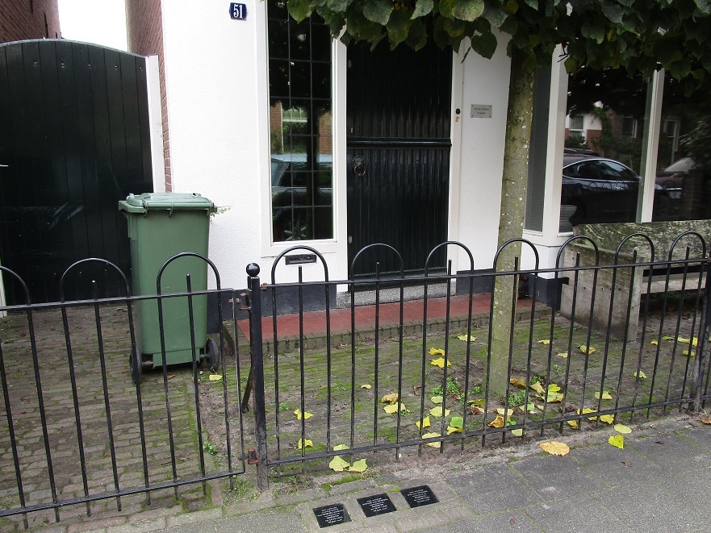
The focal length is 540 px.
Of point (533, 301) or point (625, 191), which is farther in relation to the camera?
point (625, 191)

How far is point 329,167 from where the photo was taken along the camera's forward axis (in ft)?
17.6

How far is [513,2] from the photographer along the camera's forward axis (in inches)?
108

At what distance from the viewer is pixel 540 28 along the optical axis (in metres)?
2.95

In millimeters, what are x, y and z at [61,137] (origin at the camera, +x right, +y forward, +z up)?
(-2934, 5426, 1290)

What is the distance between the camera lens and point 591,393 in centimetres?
383

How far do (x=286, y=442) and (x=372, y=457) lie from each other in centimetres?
54

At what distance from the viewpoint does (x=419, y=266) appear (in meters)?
5.93

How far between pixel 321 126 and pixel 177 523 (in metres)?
3.81

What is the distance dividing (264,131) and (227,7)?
1.07 metres

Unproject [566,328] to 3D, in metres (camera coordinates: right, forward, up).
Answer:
(2.10, 5.30, -0.62)

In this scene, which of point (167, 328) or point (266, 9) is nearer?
point (167, 328)

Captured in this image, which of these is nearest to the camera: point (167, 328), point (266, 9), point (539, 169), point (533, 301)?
point (533, 301)

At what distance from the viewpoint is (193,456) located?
3.06 meters

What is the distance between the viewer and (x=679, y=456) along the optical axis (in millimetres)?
3024

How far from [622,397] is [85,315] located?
16.8 feet

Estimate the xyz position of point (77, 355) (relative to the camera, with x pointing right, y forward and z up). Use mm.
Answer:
(-2368, 4632, -757)

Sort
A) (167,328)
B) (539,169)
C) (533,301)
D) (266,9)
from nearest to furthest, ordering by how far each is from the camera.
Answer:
(533,301) → (167,328) → (266,9) → (539,169)

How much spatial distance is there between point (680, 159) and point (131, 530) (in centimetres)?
670

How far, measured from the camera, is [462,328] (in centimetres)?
514

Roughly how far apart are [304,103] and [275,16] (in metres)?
0.80

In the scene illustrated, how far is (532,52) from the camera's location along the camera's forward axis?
304cm

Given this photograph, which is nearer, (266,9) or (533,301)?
(533,301)
